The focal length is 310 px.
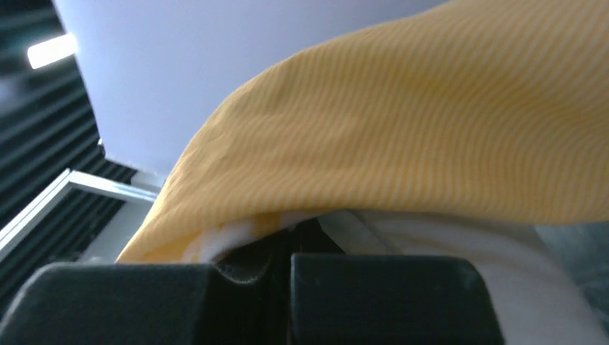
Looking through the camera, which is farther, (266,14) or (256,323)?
(266,14)

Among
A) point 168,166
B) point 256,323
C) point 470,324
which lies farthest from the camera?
point 168,166

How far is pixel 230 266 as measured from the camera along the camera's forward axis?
8.0 cm

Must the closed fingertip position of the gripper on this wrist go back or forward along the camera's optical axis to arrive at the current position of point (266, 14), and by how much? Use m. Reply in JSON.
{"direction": "forward", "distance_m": 0.403}

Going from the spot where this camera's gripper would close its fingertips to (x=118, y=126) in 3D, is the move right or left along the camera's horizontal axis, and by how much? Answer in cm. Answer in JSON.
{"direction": "left", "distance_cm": 51.3}

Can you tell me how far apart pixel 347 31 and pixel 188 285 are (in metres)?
0.58

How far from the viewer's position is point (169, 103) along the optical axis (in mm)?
744

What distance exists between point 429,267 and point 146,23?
741mm

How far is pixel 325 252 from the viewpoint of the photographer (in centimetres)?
8.9

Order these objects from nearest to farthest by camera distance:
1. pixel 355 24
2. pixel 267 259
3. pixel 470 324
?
pixel 470 324 → pixel 267 259 → pixel 355 24

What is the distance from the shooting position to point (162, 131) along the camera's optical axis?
81.5 cm

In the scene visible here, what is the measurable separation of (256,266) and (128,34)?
0.74 metres

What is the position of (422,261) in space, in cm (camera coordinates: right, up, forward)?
(1.3, -1.0, 3.5)

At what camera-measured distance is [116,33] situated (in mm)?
647

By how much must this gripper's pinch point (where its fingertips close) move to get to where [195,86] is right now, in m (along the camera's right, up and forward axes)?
(-0.250, 0.207, 0.543)

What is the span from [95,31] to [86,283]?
32.13 inches

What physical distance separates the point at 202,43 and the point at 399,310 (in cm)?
68.1

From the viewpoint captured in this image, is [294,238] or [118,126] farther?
[118,126]

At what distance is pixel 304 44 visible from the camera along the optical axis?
574mm

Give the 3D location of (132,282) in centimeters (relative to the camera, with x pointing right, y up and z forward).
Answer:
(-1.9, -1.2, 3.4)

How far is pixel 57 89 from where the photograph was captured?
7.136ft

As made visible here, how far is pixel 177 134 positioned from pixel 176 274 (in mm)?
852

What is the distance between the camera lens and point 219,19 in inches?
22.45

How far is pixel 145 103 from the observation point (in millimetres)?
760

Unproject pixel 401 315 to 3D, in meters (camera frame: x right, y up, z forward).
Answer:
(0.009, -0.014, 0.031)

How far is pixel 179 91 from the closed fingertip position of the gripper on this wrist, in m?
0.67

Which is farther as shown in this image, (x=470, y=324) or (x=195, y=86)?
(x=195, y=86)
